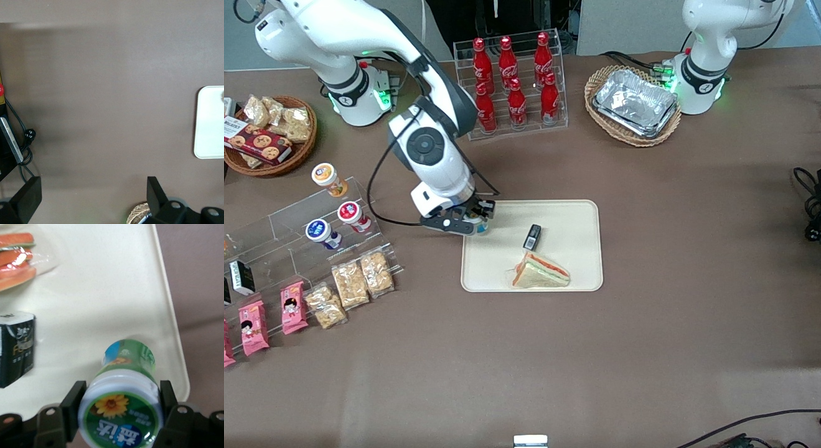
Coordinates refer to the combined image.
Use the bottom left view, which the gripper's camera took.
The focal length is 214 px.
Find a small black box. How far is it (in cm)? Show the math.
Location: (8, 348)
Edges: (9, 313), (9, 384)
Apparent size = 384 − 313 = 71 px
True size ≈ 8.0 cm
Depth = focal length × true size ÷ apparent size = 214 × 8.0 ÷ 71 = 24.1 cm
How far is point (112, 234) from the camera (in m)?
0.240
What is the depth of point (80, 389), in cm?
13.5
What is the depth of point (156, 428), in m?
0.131
